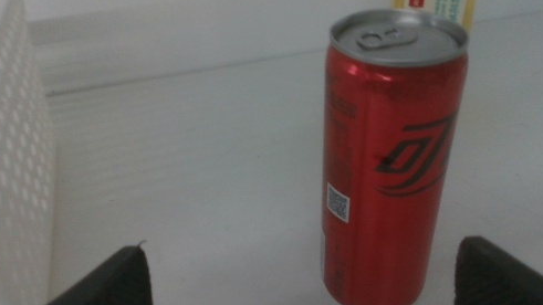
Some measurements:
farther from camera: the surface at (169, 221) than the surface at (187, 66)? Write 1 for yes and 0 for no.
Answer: 0
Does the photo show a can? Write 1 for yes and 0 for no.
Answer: 1
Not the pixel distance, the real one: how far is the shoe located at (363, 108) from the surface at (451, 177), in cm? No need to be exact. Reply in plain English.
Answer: No shoe in view, so I can't say.
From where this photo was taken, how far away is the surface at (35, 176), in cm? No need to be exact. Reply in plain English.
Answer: In camera coordinates, the surface at (35, 176) has a depth of 30 centimetres.
